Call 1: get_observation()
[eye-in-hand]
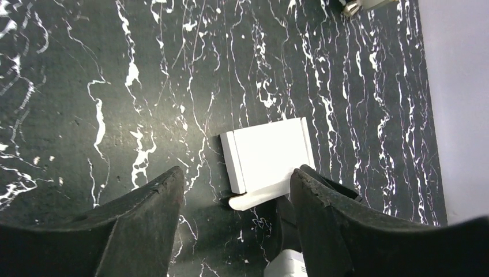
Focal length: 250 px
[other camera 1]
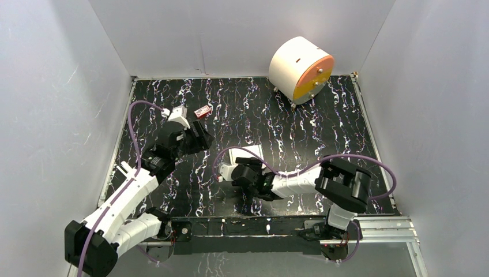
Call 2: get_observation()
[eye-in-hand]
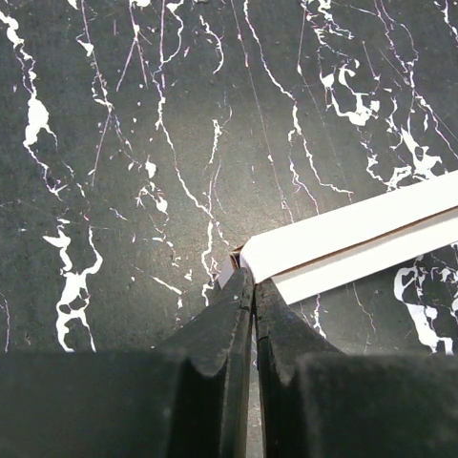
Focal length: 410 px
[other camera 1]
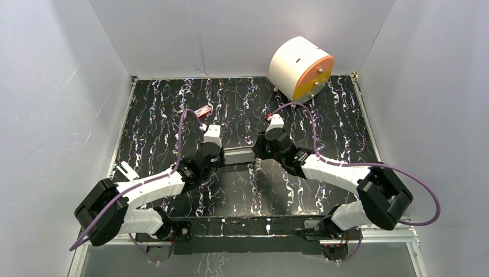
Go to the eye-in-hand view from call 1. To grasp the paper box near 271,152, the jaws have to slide right.
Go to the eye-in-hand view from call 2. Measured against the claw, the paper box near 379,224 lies right.
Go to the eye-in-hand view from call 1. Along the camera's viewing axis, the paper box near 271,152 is three hundred thirty-six millimetres out.
